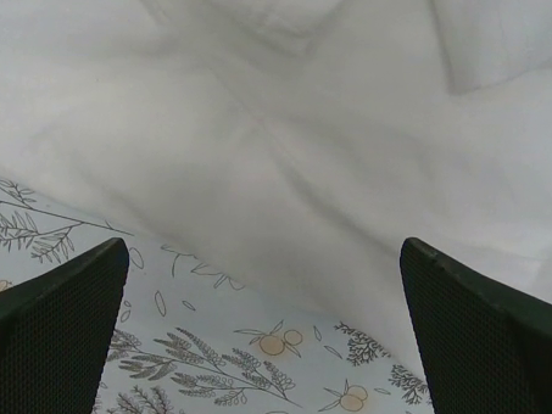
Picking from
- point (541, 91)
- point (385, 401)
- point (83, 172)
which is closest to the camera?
point (541, 91)

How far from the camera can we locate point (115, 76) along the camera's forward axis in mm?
194

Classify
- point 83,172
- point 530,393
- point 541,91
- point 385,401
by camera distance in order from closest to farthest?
point 530,393 → point 541,91 → point 83,172 → point 385,401

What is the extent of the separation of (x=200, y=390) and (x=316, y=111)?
0.147 meters

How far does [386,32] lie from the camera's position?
179mm

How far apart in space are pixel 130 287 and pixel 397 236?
12.3cm

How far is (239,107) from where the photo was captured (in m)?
0.193

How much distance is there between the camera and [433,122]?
187 mm

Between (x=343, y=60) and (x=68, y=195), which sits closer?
(x=343, y=60)

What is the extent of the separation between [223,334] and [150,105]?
4.32 inches

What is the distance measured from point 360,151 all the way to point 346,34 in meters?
0.046

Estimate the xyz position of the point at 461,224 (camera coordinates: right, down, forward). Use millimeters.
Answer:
(76, 7, 199)

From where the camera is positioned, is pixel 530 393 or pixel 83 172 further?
pixel 83 172

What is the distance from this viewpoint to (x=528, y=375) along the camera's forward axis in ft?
0.254

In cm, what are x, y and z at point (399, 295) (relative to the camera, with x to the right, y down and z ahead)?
(5.4, 3.8, 21.1)

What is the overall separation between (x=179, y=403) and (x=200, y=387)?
0.015 m

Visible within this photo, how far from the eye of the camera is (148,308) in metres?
0.226

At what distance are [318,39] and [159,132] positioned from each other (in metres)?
0.075

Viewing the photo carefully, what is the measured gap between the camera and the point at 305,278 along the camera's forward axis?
0.699 ft

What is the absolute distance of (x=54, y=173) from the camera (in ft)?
0.688

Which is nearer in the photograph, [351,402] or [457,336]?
[457,336]

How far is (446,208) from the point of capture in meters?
0.197

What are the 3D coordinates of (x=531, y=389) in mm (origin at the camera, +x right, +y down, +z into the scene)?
(40, 29, 77)
